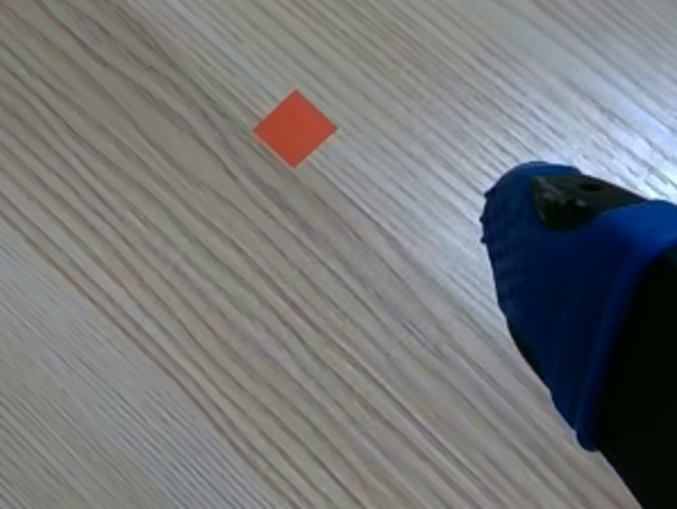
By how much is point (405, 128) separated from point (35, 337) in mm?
138

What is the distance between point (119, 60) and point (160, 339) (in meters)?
0.095

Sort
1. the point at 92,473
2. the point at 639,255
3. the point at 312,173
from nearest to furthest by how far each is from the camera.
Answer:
the point at 639,255, the point at 92,473, the point at 312,173

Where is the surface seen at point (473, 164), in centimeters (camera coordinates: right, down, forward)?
(4.4, -3.0, 29.8)

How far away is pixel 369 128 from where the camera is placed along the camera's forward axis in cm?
29.7

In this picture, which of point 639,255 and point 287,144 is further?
point 287,144

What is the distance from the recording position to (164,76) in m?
0.294

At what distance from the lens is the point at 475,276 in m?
0.292

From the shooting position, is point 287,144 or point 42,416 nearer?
point 42,416

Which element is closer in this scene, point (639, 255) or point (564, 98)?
point (639, 255)

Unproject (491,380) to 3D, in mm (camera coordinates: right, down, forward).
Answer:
(47, 39, 287)

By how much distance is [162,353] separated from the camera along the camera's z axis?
280 mm

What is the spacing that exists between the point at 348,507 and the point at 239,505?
0.108 feet

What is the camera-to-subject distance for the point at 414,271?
0.291 meters

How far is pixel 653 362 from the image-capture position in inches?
3.75

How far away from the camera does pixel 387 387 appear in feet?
0.933

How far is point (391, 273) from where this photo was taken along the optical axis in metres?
0.290

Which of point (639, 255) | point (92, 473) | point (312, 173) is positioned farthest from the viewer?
point (312, 173)

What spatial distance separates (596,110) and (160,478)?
0.609ft

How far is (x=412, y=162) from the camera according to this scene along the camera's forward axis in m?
0.297

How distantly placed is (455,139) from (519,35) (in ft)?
0.146

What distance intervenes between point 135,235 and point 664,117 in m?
0.181

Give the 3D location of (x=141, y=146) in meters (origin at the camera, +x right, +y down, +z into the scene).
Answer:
(-0.065, -0.036, 0.289)
